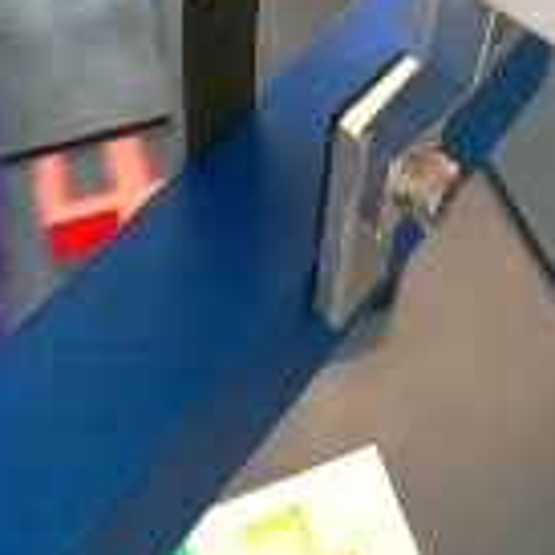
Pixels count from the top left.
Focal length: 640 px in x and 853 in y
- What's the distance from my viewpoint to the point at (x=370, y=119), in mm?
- about 126 mm
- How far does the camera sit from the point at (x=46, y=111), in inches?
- about 24.0 in
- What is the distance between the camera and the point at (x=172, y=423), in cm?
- about 13.2 cm
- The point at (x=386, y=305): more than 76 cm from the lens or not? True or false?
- false
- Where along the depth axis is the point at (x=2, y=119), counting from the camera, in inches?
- about 23.5 in
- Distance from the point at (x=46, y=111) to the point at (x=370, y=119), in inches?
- about 21.6 in
